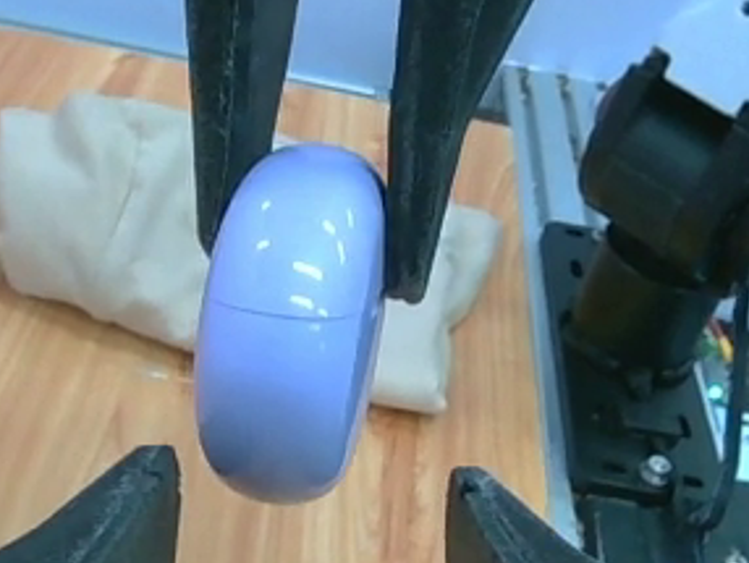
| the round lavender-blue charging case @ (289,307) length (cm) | 4.6 |
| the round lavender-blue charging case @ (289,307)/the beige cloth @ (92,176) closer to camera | round lavender-blue charging case |
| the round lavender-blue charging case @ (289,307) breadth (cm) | 2.2 |
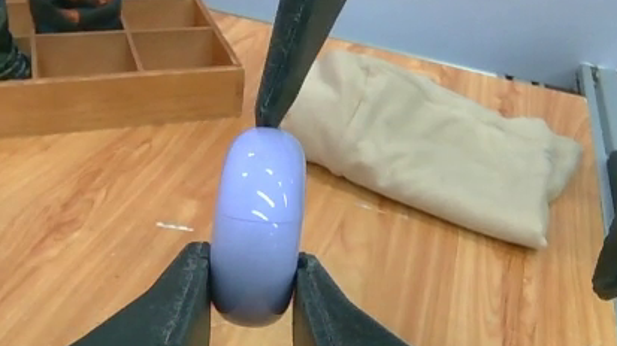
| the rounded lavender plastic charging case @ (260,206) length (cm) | 4.6 |
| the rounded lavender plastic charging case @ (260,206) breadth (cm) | 1.9 |
